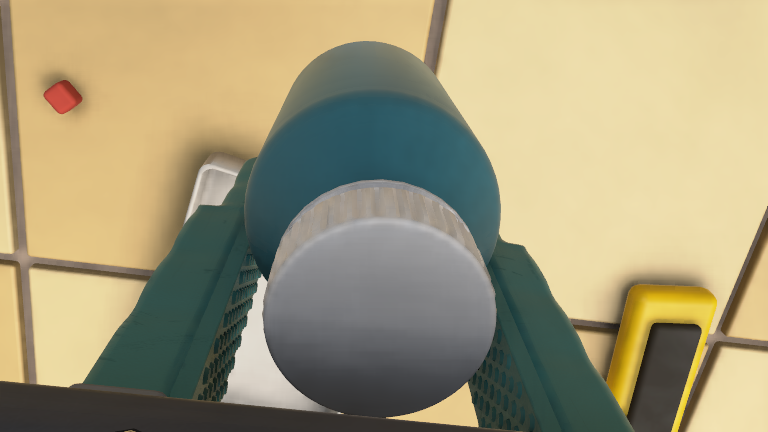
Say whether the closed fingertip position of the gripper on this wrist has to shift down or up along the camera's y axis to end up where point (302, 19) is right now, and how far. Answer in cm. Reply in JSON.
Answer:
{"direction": "up", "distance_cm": 11.2}

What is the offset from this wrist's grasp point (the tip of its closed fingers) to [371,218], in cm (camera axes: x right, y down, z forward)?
(0.6, 0.4, -11.5)

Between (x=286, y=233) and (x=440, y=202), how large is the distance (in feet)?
0.091

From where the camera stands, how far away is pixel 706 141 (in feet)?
1.336

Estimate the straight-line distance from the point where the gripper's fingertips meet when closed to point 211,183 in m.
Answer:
0.219

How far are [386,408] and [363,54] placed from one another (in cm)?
10.6

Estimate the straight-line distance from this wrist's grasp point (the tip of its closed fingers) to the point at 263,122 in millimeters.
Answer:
202

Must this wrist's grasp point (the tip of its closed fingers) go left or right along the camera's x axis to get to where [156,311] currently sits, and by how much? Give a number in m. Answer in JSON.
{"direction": "left", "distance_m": 0.032}

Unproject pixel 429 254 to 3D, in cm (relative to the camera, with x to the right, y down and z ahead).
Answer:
(0.7, 0.6, 9.5)

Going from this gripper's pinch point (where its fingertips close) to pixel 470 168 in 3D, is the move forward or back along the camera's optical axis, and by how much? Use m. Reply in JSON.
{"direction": "back", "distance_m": 0.081}

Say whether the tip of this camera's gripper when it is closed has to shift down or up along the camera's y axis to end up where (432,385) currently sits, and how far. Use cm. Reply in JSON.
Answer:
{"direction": "down", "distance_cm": 3.2}

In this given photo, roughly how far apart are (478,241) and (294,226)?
0.136 feet

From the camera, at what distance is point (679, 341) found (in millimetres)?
431

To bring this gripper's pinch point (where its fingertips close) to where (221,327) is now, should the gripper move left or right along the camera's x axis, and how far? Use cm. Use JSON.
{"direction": "left", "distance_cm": 2.1}

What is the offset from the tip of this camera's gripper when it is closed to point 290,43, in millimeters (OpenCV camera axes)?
(-48, -99, 165)

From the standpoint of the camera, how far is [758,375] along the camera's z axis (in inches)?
19.02

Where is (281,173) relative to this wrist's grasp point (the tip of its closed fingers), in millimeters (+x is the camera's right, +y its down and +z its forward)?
(-12, -5, -83)

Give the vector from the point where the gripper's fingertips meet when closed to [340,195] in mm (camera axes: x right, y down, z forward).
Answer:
(1, 0, -103)

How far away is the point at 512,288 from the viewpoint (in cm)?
14.0

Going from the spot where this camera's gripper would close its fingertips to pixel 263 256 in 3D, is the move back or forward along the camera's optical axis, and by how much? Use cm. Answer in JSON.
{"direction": "back", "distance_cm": 7.6}
